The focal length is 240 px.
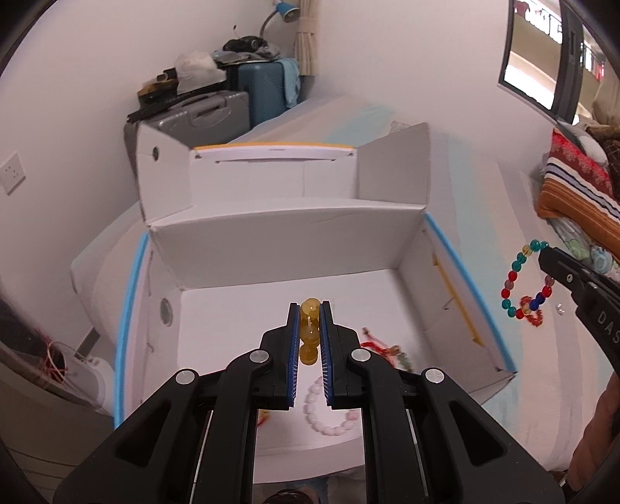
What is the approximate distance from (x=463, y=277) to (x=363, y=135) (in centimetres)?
74.9

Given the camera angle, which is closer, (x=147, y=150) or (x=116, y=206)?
(x=147, y=150)

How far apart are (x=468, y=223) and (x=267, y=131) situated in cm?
67.2

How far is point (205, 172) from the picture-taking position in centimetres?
40.7

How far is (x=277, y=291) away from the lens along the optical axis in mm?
315

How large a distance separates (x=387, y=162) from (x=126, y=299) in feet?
1.310

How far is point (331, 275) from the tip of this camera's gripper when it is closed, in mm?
211

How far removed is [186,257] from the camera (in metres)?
0.253

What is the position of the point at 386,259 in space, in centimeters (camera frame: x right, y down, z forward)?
(11.5, 0.7, 33.5)

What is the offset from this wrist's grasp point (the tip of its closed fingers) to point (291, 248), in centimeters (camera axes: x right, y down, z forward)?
(-1.9, -4.2, 15.1)

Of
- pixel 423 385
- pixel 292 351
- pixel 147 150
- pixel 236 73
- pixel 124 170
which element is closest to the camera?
pixel 423 385

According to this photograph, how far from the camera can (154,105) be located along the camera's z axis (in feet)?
1.700

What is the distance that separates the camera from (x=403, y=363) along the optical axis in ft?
0.842

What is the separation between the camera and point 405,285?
33.5cm

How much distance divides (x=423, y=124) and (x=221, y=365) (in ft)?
1.305

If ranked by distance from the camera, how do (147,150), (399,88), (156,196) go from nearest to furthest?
1. (147,150)
2. (156,196)
3. (399,88)

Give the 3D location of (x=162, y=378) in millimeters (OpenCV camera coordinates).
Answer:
(-148, 126, 186)

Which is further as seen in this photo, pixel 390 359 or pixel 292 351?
pixel 390 359

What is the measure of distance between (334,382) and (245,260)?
234 mm

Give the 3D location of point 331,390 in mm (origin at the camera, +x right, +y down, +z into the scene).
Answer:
(7, 41, 64)

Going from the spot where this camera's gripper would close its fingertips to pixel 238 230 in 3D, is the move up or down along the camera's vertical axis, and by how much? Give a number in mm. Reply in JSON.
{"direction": "up", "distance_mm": 61}

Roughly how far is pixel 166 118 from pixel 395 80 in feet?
3.451

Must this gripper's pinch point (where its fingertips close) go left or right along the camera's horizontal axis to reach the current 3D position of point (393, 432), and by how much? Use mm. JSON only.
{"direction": "right", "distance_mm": 20}

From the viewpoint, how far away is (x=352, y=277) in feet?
1.122

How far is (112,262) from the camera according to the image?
0.315 m

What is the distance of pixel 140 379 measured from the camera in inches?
5.61

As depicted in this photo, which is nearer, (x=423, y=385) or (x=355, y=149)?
(x=423, y=385)
